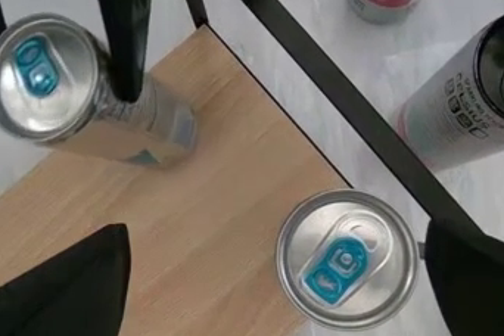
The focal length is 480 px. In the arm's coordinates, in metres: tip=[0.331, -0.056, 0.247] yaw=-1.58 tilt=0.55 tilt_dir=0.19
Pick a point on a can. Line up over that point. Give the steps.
Can: at (345, 249)
Spot straight below the gripper: (282, 256)
Error right in the image ~ 0.023 m
Error up in the image ~ 0.003 m
Image right, in the arm's axes = (cos(yaw), sin(yaw)) = (cos(-1.58), sin(-1.58)) = (-0.009, -1.000)
Image up, in the arm's axes = (-sin(yaw), cos(yaw)) = (1.000, -0.009)
Move = error right * image right + error up * image up = 0.023 * (-0.009, -1.000) + 0.003 * (1.000, -0.009) = (0.003, -0.023) m
New position = tip + move = (0.331, -0.056) + (0.003, -0.023) = (0.334, -0.079) m
Length of the move = sqrt(0.003**2 + (-0.023)**2) = 0.023 m
Lined up before moving (within 0.02 m)? 0.023 >= 0.02, so no
